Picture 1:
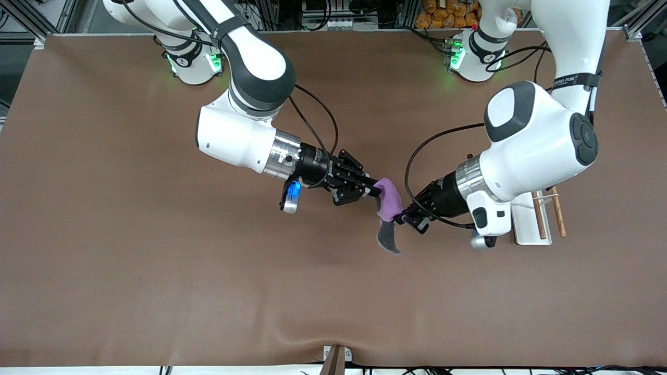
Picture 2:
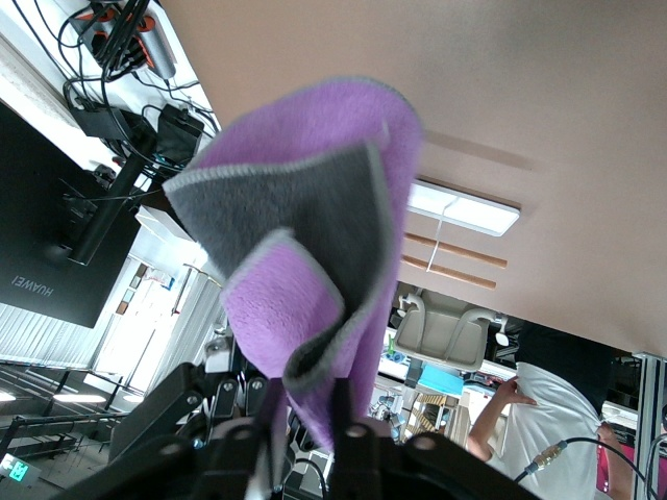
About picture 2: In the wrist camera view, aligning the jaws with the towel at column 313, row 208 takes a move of 0 cm to the right and 8 cm up.
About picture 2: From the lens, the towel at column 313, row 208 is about 17 cm away.
